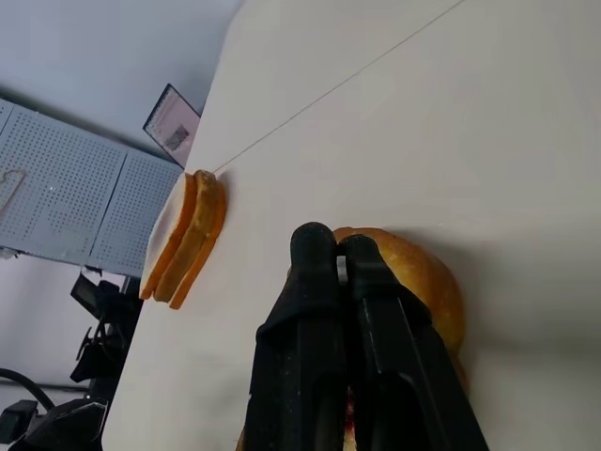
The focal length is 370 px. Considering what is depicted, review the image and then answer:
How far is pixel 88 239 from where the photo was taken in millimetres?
1356

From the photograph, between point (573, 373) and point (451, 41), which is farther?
point (451, 41)

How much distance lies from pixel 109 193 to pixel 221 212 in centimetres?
118.8

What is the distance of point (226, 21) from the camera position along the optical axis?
76.7cm

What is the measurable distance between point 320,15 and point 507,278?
1.048ft

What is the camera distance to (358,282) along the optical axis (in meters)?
0.073

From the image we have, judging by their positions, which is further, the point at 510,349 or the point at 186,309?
the point at 186,309

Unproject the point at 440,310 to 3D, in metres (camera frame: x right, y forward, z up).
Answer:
(0.051, 0.129, -0.030)

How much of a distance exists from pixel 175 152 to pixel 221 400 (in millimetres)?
1050

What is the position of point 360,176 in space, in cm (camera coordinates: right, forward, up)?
(3.8, 21.5, 2.9)

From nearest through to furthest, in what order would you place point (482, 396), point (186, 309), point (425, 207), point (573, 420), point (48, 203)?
point (573, 420) < point (482, 396) < point (425, 207) < point (186, 309) < point (48, 203)

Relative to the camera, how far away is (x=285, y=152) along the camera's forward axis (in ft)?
1.049

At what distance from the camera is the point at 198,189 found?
0.409 metres

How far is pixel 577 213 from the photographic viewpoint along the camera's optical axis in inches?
4.41

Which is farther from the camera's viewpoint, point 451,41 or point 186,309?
point 186,309

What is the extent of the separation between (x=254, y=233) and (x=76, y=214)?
1274 millimetres

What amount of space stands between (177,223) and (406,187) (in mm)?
278

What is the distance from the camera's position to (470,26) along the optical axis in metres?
0.179

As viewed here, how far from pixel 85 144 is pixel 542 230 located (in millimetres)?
1549

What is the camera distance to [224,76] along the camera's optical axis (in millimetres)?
647

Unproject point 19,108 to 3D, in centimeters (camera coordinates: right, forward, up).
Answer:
(-95.5, 126.7, 40.8)

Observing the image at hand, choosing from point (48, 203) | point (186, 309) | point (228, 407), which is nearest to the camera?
point (228, 407)

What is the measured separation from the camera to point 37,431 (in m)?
0.206
